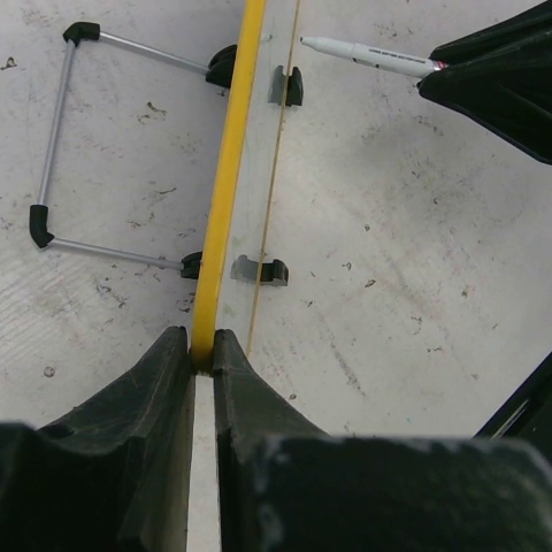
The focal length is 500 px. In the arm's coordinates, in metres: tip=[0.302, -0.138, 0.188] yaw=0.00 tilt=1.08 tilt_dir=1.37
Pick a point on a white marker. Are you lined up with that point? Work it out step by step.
White marker: at (395, 62)
Going straight down, the gripper lands at: (113, 349)
Error right in the image ≈ 0.127 m
Error up in the image ≈ 0.155 m
Image right, in the arm's axes = (cos(yaw), sin(yaw)) = (cos(0.00), sin(0.00)) = (1.000, 0.000)
Image up, in the arm's axes = (-sin(yaw), cos(yaw)) = (0.000, 1.000)
Move = error right * image right + error up * image up = 0.127 * (1.000, 0.000) + 0.155 * (0.000, 1.000) = (0.127, 0.155) m
Goal = tip + move = (0.302, -0.138) + (0.127, 0.155) = (0.429, 0.017) m
Length of the move = sqrt(0.127^2 + 0.155^2) = 0.200 m
Lined up (within 0.02 m)? 0.200 >= 0.02, so no
